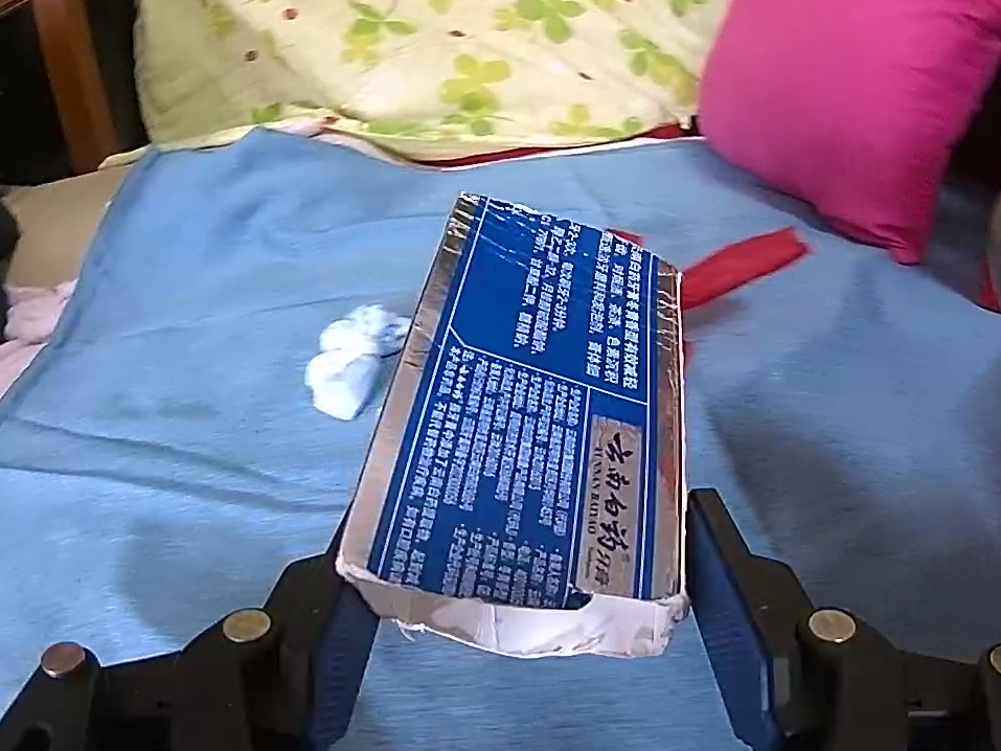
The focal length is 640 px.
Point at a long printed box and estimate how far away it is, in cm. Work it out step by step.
Pixel: (528, 414)
Endpoints: (386, 395), (685, 476)
Span in pixels = sqrt((685 - 386)^2 + (476 - 395)^2) = 310 px
True span: about 5.6 cm
Depth = focal length * true span / span in pixels = 640 * 5.6 / 310 = 11.6 cm
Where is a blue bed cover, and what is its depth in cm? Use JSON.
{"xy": [199, 458], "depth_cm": 34.0}
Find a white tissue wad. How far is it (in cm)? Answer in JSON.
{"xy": [351, 358], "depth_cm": 37.0}
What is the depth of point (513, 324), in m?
0.124
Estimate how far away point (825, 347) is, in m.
0.356
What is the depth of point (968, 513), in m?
0.245
